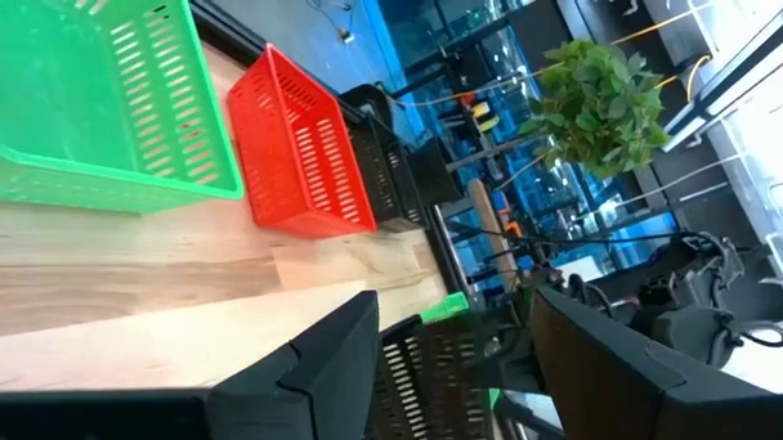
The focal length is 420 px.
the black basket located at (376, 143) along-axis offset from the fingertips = 43.5 centimeters
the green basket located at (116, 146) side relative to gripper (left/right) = left
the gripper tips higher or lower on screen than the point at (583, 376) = higher
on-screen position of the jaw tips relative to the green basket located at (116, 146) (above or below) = below
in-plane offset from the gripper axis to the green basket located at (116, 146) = left 18.2 centimeters and up 2.3 centimeters
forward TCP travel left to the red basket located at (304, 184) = 20.7 centimeters
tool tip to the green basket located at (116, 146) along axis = 14.2 centimeters
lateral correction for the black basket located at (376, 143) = left
